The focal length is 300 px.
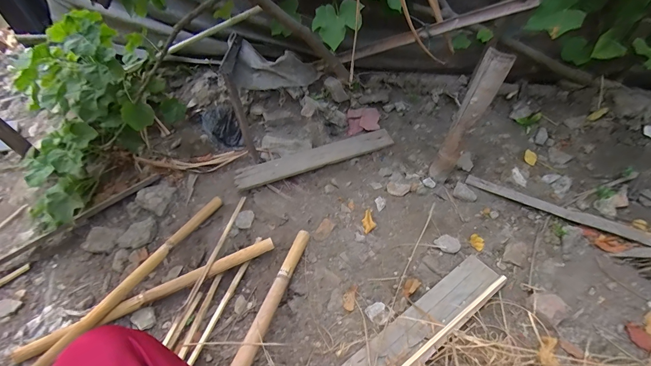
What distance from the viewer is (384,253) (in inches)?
35.75

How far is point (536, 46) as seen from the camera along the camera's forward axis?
3.650ft

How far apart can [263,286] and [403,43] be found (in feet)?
2.904

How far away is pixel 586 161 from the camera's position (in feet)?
3.410

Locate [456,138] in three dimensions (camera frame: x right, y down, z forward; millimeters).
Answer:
(394, -133, 915)

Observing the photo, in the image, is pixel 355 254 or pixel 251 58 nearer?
pixel 355 254

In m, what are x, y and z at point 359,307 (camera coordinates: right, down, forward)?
(0.090, 0.329, 0.808)

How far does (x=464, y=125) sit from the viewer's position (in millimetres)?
877

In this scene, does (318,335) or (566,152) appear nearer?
(318,335)

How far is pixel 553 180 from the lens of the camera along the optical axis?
100.7 centimetres

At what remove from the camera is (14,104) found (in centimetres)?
149.2

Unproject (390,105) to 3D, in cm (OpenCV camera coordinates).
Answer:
(26.7, -31.9, 125.8)

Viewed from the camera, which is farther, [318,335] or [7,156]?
[7,156]

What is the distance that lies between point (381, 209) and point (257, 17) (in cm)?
89.0

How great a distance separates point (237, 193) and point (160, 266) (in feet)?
1.040

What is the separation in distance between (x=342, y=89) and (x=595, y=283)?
1006 millimetres

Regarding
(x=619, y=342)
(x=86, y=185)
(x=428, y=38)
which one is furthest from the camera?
(x=86, y=185)

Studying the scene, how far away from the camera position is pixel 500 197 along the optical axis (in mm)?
991

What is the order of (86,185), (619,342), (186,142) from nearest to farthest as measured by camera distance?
(619,342), (86,185), (186,142)

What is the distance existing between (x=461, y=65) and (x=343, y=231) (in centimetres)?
82.0

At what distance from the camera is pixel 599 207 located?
0.924 metres

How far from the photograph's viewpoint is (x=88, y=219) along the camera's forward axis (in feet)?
3.329

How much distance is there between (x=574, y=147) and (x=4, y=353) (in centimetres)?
182.6
